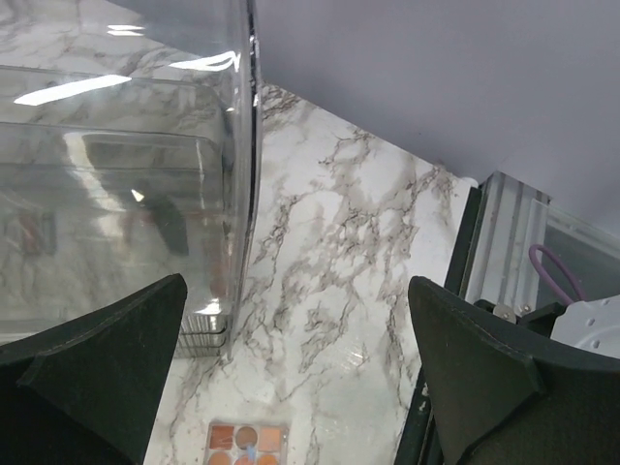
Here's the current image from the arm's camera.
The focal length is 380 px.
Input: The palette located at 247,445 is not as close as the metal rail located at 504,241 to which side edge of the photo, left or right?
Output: Right.
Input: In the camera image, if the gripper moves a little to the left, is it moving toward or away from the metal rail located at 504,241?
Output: Away from.
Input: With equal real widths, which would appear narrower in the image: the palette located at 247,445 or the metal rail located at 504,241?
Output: The metal rail.
